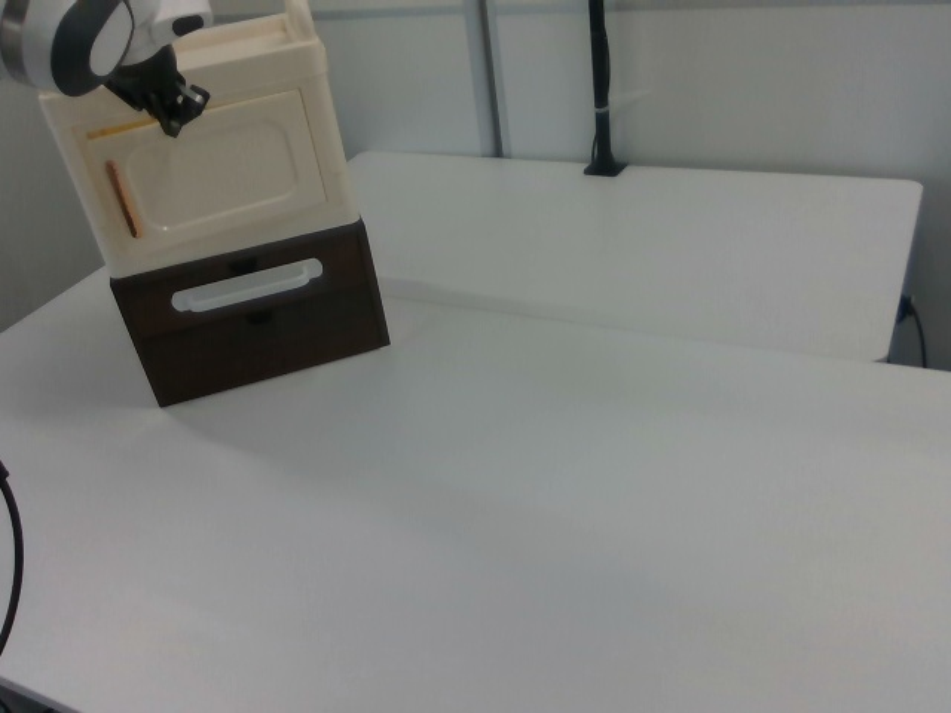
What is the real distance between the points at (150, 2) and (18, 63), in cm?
15.7
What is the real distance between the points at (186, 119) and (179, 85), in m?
0.05
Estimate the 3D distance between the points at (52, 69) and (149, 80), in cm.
18.5
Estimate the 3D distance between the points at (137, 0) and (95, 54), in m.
0.10
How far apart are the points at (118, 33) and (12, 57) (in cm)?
9.1
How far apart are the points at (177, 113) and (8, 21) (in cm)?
29.2
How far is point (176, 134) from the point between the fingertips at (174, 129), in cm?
1.0
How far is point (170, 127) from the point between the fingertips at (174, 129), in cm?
2.8
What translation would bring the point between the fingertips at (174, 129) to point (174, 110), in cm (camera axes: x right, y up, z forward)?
1.7, 1.0, -5.1
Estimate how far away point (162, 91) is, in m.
1.00
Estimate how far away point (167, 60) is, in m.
0.95
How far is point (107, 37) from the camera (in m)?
0.80
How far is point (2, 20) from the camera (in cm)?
76.2
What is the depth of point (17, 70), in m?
0.79
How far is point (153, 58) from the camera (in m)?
0.94
